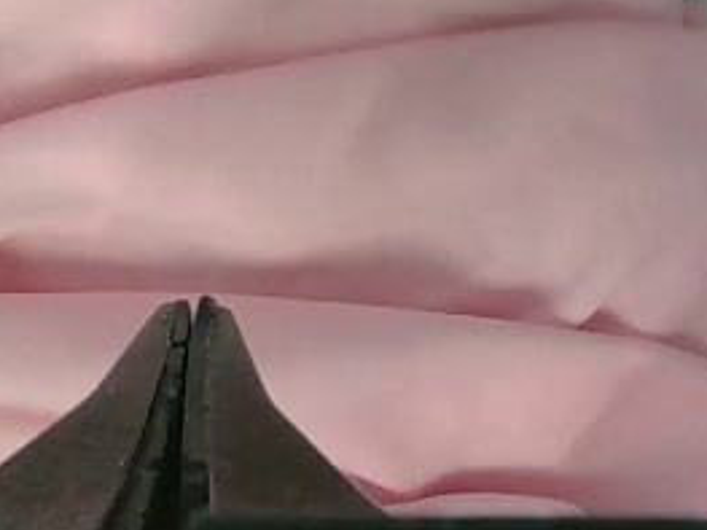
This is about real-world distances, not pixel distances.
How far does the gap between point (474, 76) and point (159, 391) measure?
3.71 inches

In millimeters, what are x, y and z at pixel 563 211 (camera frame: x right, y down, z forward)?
(36, -10, 187)

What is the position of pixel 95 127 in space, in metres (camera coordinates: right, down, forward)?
(-0.043, -0.023, 0.171)

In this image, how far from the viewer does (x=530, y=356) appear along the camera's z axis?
7.62 inches

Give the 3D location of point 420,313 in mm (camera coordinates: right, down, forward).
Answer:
(11, 8, 191)

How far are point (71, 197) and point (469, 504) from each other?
9.2cm

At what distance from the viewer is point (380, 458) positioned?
7.71 inches

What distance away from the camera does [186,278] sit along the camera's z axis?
0.186m

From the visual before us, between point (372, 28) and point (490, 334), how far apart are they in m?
0.058

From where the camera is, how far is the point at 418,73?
0.586 ft

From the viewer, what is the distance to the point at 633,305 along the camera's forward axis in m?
0.193

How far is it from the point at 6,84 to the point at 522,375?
0.103m

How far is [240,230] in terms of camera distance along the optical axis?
0.602 ft

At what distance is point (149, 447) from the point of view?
0.302 feet

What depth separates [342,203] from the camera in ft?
0.606

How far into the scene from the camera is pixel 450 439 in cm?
19.7

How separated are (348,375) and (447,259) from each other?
0.027m
